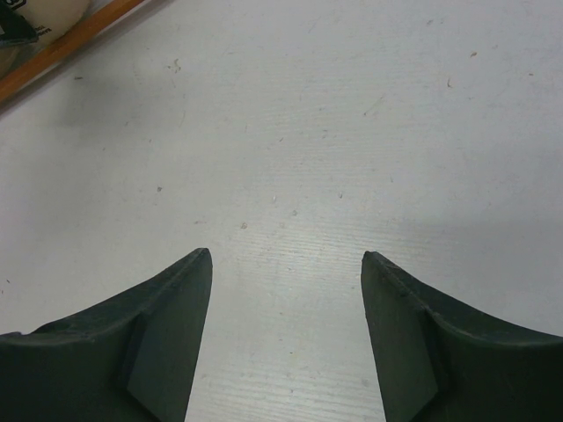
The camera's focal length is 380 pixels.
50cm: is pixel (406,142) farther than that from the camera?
No
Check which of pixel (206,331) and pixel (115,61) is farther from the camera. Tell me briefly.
pixel (115,61)
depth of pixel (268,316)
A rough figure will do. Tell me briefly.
Maybe 28cm.
